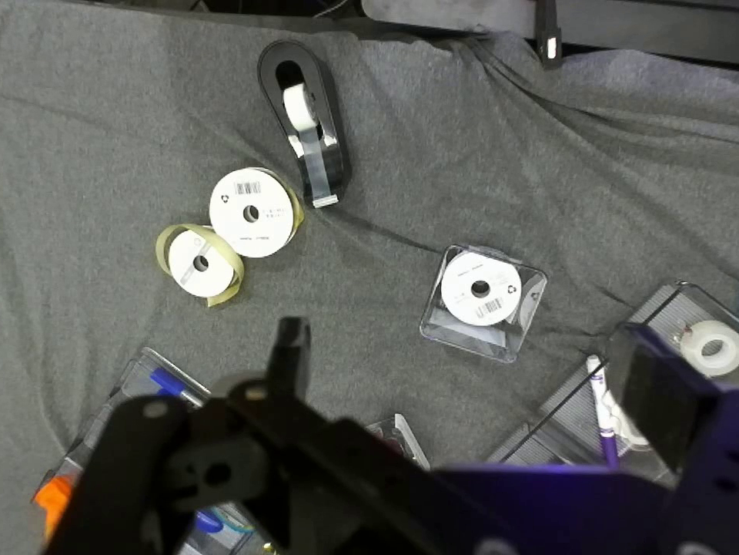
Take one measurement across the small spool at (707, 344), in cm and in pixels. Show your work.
Actual span: about 6.5 cm
Edge pixels: (688, 330), (737, 366)
Span in the image = sqrt((737 - 688)^2 + (366 - 330)^2) = 61 px
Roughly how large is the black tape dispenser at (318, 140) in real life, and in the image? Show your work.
Actual span: about 15.7 cm
Edge pixels: (280, 41), (341, 197)
Span in the image = sqrt((341 - 280)^2 + (197 - 41)^2) = 168 px
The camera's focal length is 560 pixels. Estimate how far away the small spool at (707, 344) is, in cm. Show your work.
Depth = focal length * actual span / span in the image = 560 * 6.5 / 61 = 59.7 cm
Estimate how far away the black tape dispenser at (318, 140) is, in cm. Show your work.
Depth = focal length * actual span / span in the image = 560 * 15.7 / 168 = 52.3 cm
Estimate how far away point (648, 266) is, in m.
0.586
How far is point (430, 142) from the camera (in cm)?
59.1
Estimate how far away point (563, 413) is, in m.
0.653
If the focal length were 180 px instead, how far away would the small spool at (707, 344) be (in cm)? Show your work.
Depth = focal length * actual span / span in the image = 180 * 6.5 / 61 = 19.2 cm
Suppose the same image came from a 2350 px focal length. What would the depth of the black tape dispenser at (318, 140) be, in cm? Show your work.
Depth = focal length * actual span / span in the image = 2350 * 15.7 / 168 = 219.6 cm
